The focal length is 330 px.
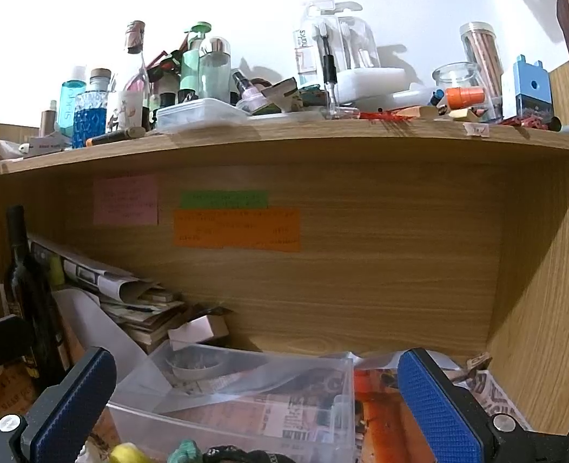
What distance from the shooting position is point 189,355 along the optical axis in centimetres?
43.0

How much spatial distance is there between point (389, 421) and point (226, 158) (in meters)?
0.390

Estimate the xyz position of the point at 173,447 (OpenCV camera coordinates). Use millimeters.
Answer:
(-109, 218, 273)

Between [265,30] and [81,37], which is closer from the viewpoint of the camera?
[265,30]

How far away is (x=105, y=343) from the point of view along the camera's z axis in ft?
1.318

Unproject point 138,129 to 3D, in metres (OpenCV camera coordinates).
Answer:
(-0.140, -0.102, 0.294)

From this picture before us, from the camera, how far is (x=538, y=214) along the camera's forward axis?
1.039 ft

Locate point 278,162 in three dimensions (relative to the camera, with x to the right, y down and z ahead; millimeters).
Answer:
(-8, -98, 471)

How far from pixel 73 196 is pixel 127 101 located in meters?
0.343

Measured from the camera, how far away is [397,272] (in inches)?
18.46

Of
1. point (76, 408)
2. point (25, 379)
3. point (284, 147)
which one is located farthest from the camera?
point (25, 379)

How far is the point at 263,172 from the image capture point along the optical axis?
1.609ft

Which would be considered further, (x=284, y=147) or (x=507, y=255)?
(x=507, y=255)

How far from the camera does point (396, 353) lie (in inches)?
18.71

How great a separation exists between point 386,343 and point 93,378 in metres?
0.473

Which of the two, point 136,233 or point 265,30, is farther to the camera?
point 136,233

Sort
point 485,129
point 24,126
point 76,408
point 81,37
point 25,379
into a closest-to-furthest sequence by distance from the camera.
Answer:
point 76,408
point 485,129
point 25,379
point 24,126
point 81,37

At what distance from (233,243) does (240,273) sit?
48 mm

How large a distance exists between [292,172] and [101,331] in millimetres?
359

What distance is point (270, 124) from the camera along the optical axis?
266 mm

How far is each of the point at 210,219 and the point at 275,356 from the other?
0.234 meters

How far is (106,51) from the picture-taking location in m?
0.532

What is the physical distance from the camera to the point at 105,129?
0.344m
